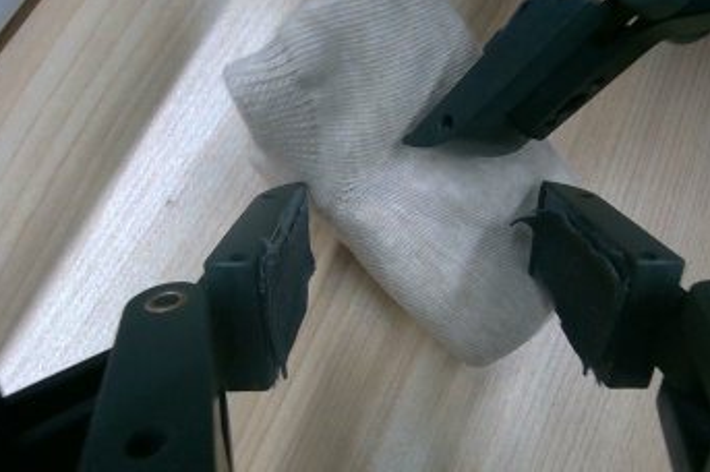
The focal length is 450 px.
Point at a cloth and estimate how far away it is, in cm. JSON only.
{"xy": [371, 52], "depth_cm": 8.0}
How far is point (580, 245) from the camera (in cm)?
7.6
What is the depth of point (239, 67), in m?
0.079
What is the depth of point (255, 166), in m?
0.120
